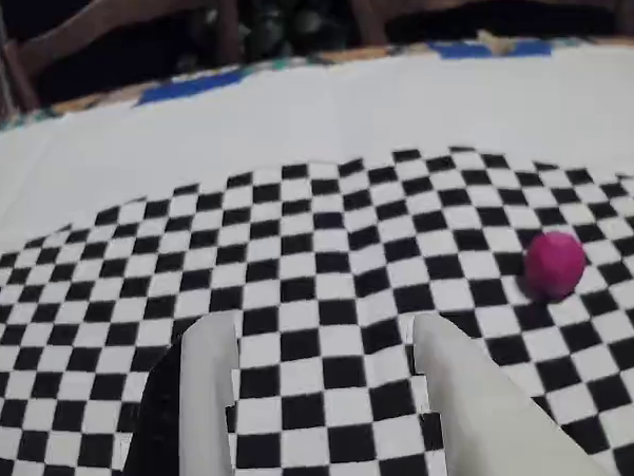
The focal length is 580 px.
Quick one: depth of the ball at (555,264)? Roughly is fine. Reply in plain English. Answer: Depth: 27 cm.
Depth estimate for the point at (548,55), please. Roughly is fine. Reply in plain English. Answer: The camera is 55 cm from the point at (548,55).
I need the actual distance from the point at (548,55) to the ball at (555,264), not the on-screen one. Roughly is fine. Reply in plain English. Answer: The distance is about 37 cm.
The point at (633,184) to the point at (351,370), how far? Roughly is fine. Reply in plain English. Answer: roughly 25 cm
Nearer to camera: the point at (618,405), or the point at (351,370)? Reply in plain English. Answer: The point at (618,405) is the nearer one.
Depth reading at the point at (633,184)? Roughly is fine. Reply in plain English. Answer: The camera is 36 cm from the point at (633,184).
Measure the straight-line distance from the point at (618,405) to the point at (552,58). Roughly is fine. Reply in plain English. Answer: Somewhere around 43 cm.
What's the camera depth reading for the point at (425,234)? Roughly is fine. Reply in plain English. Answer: Somewhere near 33 cm.
